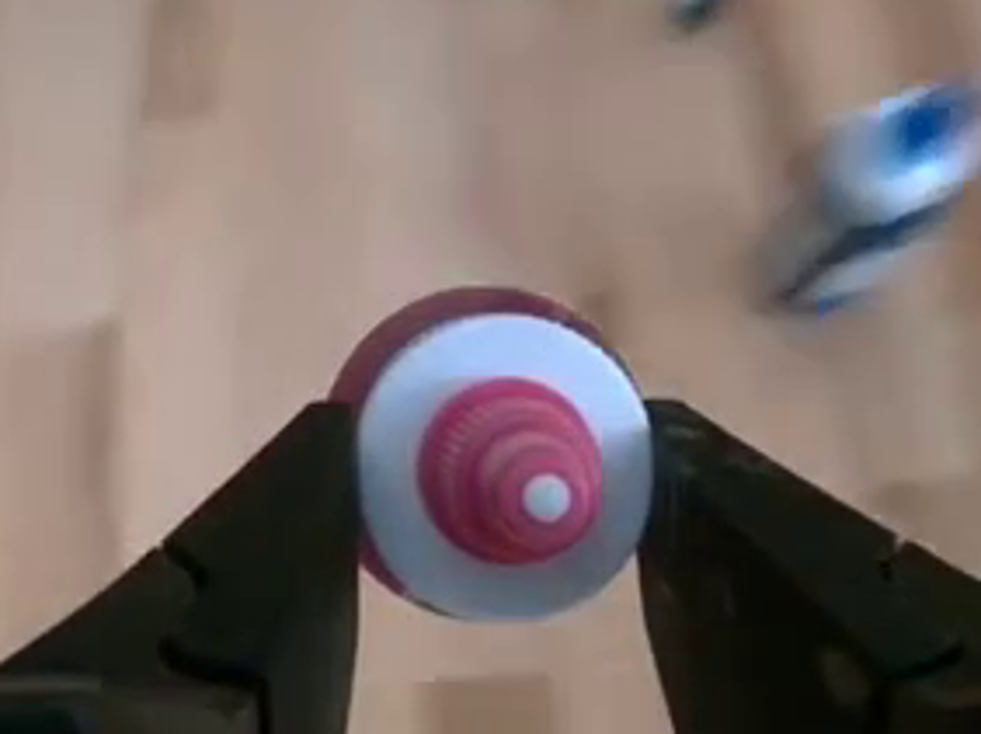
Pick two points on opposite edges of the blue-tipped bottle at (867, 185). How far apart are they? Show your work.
True size ≈ 3.5 cm
Edge pixels: (821, 151), (931, 232)
Size in the image = √((931 − 821)² + (232 − 151)²) = 137 px
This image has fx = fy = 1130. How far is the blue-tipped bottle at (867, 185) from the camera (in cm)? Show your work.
Distance from the camera = focal length × true size ÷ size in the image = 1130 × 3.5 ÷ 137 = 28.9 cm
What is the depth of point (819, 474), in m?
0.345
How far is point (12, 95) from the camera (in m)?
0.409
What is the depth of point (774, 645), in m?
0.072
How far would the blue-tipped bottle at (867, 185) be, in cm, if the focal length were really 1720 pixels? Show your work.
Distance from the camera = focal length × true size ÷ size in the image = 1720 × 3.5 ÷ 137 = 43.9 cm
